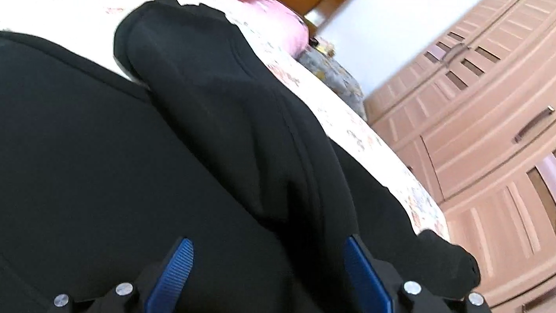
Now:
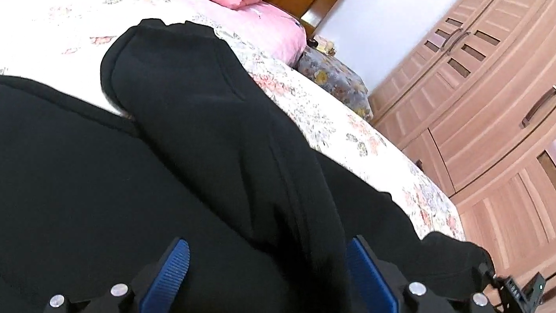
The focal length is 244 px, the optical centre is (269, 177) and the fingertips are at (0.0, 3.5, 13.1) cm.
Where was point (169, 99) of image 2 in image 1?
[184, 73]
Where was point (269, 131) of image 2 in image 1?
[286, 113]
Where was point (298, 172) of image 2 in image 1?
[315, 155]
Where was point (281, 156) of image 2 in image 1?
[299, 137]
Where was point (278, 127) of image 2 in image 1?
[295, 111]
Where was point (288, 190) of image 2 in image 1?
[306, 170]
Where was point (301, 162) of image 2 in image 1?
[318, 146]
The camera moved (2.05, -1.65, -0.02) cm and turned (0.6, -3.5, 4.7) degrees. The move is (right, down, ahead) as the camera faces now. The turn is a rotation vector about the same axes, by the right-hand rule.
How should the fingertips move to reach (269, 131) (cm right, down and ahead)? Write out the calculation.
Match in image 1: (286, 113)
Lens distortion: small
Without the rotation = (286, 113) rotated by (-0.6, 3.5, -4.7) degrees = (296, 114)
Parallax in x = 296 − 269 = 27 px
Pixels from centre = 296 − 269 = 27 px
Depth = (focal length × move right − pixels from centre × move ahead) ÷ parallax = (244 × 2.05 − 27 × (-0.02)) ÷ 27 = (500.2 − (-0.54)) ÷ 27 = 500.74 ÷ 27 = 18.5 cm
Right of the camera = (x − centre x) × depth ÷ focal length = (269 − 269) × 18.5 ÷ 244 = 0.0 cm
Down from the camera = (y − centre y) × depth ÷ focal length = (131 − 177) × 18.5 ÷ 244 = -3.5 cm
From the fingertips = (right, down, depth) − fingertips = (0.0, -3.5, 18.5) − (0.0, 3.5, 13.1) = (0.0, -7.0, 5.4) cm
Is that point where the fingertips would close? no
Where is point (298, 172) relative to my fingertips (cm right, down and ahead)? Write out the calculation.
Match in image 1: (315, 155)
Lens distortion: small
Without the rotation = (315, 155) rotated by (-0.6, 3.5, -4.7) degrees = (329, 153)
Parallax in x = 329 − 298 = 31 px
Pixels from centre = 329 − 269 = 60 px
Depth = (focal length × move right − pixels from centre × move ahead) ÷ parallax = (244 × 2.05 − 60 × (-0.02)) ÷ 31 = (500.2 − (-1.2)) ÷ 31 = 501.4 ÷ 31 = 16.2 cm
Right of the camera = (x − centre x) × depth ÷ focal length = (298 − 269) × 16.2 ÷ 244 = 1.9 cm
Down from the camera = (y − centre y) × depth ÷ focal length = (172 − 177) × 16.2 ÷ 244 = -0.3 cm
From the fingertips = (right, down, depth) − fingertips = (1.9, -0.3, 16.2) − (0.0, 3.5, 13.1) = (1.9, -3.8, 3.1) cm
Is that point where the fingertips would close? no
